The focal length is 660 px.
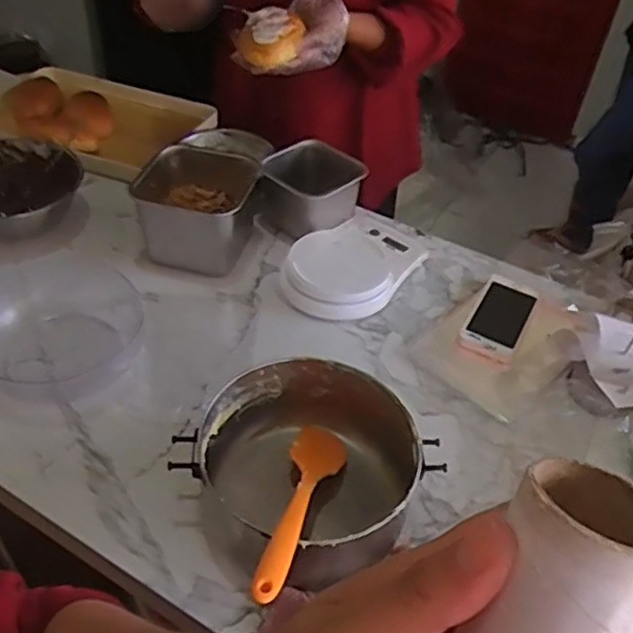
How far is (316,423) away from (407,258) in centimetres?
29.0

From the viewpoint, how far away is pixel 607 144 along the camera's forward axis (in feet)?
6.05

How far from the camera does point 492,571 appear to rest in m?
0.17

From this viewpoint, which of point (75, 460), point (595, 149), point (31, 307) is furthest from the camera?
point (595, 149)

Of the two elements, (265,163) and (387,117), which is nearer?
(265,163)

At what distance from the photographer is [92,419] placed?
675 mm

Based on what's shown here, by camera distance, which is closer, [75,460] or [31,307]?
[75,460]

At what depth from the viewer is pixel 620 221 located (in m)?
1.30

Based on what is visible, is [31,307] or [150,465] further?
[31,307]

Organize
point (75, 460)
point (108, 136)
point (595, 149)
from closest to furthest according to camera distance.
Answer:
point (75, 460) → point (108, 136) → point (595, 149)

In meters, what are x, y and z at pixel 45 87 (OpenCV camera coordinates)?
(-0.467, -0.394, 1.133)

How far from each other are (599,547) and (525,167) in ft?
8.38

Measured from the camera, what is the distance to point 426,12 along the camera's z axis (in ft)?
3.15

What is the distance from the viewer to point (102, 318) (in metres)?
0.78

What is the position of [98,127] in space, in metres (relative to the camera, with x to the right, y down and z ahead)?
(-0.348, -0.301, 1.049)

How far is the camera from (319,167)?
88.5cm

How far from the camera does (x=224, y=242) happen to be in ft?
2.56

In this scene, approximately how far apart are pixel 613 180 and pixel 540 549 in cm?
202.8

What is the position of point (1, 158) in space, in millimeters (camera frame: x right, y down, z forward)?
(-440, -221, 914)

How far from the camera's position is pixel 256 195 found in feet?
3.02

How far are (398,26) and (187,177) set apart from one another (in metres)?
0.35

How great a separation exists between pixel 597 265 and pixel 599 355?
2.176 feet

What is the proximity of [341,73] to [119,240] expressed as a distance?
43.6cm
